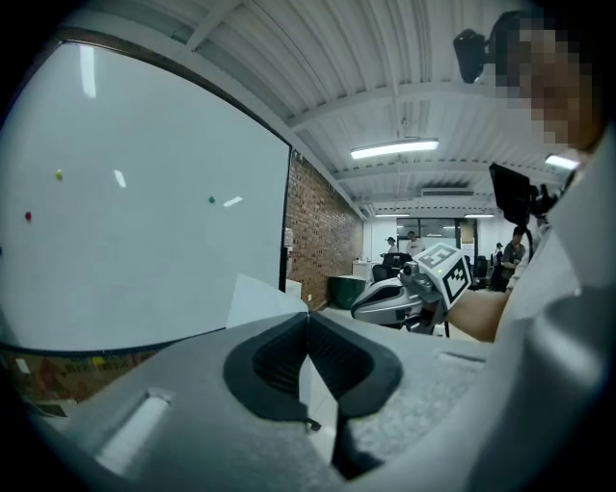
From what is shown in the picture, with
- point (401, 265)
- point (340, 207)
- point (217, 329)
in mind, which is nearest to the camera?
point (217, 329)

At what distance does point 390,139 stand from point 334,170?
4.609 ft

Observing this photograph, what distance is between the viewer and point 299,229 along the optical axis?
6.077 feet

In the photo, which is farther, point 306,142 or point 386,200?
point 386,200

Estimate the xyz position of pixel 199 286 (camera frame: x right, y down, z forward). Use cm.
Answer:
(-32.8, 12.2, 37.1)

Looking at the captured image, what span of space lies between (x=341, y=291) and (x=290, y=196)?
1.917m

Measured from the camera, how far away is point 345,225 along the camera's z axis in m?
3.614

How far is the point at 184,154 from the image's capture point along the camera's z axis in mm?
305

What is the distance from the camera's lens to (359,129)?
1708mm

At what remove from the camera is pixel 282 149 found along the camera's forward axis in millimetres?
642

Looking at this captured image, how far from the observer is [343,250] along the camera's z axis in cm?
352.9

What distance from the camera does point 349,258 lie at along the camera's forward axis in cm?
404.5

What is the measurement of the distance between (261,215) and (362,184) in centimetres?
368.3

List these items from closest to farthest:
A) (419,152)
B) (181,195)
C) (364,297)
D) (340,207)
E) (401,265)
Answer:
(364,297) < (181,195) < (401,265) < (419,152) < (340,207)

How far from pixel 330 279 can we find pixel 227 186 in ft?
8.340

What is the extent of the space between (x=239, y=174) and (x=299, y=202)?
1.408 meters

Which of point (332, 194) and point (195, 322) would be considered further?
point (332, 194)

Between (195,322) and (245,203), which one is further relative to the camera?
(245,203)

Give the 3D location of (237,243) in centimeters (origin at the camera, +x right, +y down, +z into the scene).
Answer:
(-24.6, -1.0, 48.1)

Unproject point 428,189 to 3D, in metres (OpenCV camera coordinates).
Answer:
(2.991, -1.417, 2.862)

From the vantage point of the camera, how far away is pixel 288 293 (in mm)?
1081

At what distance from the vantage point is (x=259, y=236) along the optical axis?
1.848 feet

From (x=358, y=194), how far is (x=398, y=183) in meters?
1.377
